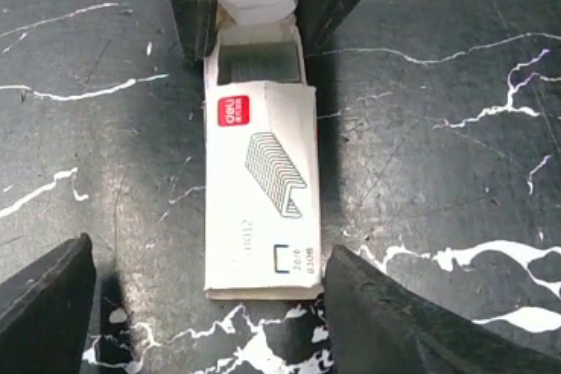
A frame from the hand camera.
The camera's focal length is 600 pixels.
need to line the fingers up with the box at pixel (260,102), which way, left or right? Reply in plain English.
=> Going by the photo, right.
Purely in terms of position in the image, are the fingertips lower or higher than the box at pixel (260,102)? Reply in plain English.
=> In the image, the fingertips appear lower than the box at pixel (260,102).
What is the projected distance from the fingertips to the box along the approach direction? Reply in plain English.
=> Close to 3 cm.
